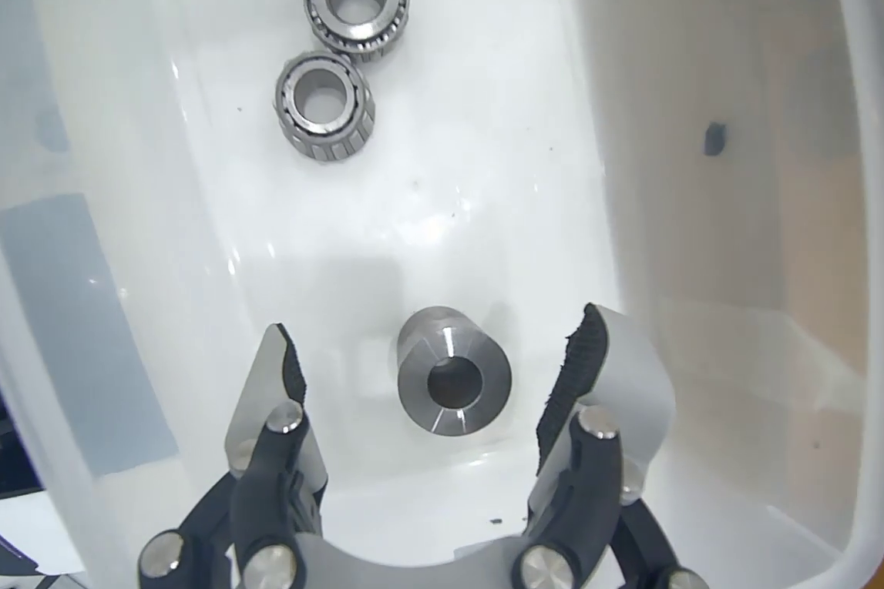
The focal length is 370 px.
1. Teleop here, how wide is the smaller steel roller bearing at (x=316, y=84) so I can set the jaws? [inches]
1.4 in.
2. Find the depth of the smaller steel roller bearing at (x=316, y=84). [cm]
13.5 cm.
